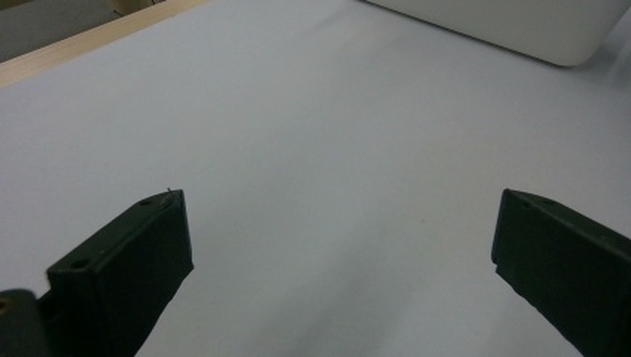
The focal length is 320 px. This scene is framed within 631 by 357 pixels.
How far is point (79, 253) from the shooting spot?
0.206ft

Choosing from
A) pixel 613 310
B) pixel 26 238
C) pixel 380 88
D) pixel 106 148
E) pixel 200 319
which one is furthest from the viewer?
pixel 380 88

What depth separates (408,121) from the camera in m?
0.26

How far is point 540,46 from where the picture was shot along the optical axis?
28.8cm

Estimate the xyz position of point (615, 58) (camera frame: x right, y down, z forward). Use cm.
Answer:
(28.4, -11.4, 30.4)

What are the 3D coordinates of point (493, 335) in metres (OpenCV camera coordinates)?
(0.088, 0.078, 0.159)

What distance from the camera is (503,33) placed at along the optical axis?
301mm

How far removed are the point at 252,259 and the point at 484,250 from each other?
135 millimetres

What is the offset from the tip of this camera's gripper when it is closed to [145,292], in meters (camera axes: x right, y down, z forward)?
(-0.048, 0.018, -0.042)

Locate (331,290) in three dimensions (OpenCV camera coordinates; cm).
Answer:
(0.8, 6.0, 17.4)

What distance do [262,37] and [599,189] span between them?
12.54 inches

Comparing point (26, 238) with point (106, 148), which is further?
point (106, 148)

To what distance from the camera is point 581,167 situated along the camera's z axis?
22.5 centimetres

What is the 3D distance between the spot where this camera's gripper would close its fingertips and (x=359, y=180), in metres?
0.11

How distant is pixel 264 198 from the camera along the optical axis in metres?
0.21

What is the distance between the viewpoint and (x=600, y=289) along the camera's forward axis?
6.6 centimetres

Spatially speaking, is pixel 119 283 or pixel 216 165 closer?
pixel 119 283

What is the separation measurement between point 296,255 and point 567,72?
300 mm

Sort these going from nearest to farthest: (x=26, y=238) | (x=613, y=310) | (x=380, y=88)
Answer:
(x=613, y=310)
(x=26, y=238)
(x=380, y=88)

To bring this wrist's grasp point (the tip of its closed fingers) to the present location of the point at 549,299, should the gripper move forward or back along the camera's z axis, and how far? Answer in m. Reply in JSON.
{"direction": "back", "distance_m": 0.036}

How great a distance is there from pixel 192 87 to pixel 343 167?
0.531 ft

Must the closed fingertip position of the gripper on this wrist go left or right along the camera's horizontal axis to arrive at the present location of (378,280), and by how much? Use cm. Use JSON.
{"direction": "right", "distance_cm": 2.5}

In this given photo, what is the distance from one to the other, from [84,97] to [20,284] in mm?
170

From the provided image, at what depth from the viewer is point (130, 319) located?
0.219 ft

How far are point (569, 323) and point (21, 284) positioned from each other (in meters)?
0.24

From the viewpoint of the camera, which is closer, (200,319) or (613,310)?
(613,310)

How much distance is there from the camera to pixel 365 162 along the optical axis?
9.12 inches
